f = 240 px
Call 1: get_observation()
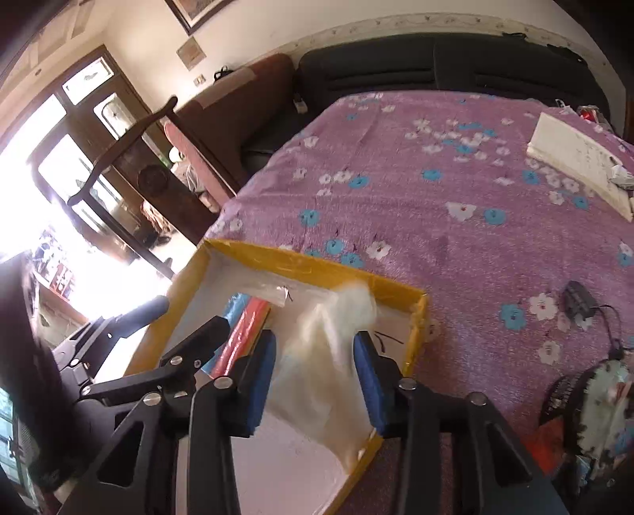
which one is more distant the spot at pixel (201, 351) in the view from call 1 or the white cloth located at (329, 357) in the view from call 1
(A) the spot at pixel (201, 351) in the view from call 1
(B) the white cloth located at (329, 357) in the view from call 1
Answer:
(B) the white cloth located at (329, 357) in the view from call 1
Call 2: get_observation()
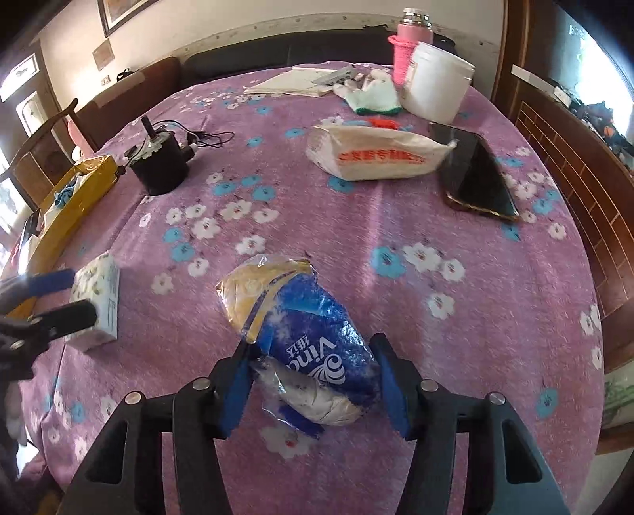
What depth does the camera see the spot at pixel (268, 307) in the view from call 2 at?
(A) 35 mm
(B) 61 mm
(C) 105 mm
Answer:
(C) 105 mm
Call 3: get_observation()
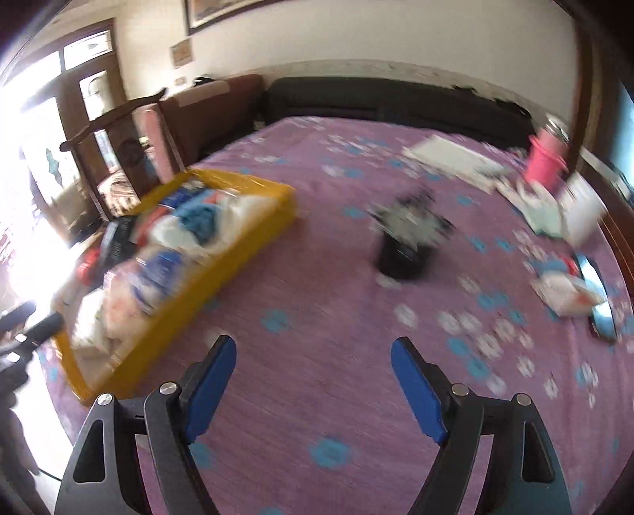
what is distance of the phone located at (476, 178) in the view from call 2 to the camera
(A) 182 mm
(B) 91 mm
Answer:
(A) 182 mm
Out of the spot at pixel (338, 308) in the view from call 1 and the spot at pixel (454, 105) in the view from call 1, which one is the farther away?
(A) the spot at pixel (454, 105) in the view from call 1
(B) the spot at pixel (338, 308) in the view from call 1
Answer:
(A) the spot at pixel (454, 105) in the view from call 1
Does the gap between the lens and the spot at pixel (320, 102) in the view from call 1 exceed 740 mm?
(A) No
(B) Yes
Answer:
(B) Yes
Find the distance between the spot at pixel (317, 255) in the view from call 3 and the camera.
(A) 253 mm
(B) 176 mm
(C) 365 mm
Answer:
(A) 253 mm
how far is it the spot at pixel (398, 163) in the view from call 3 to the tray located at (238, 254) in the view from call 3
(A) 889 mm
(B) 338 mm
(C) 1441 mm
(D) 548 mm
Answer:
(B) 338 mm
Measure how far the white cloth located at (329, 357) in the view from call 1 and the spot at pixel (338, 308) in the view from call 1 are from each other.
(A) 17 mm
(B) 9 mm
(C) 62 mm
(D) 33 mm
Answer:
(D) 33 mm
